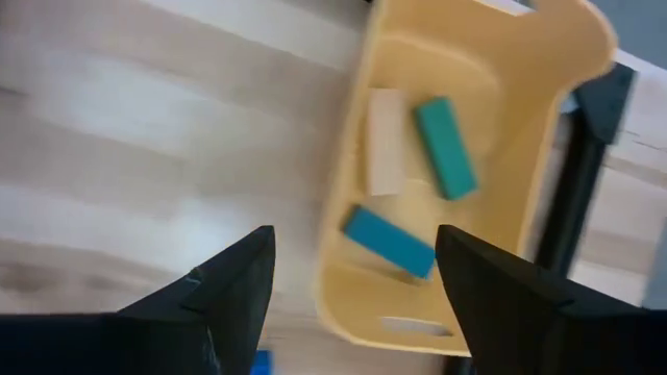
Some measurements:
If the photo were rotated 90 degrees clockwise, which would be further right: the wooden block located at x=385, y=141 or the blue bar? the wooden block
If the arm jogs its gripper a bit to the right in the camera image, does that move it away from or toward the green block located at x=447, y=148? toward
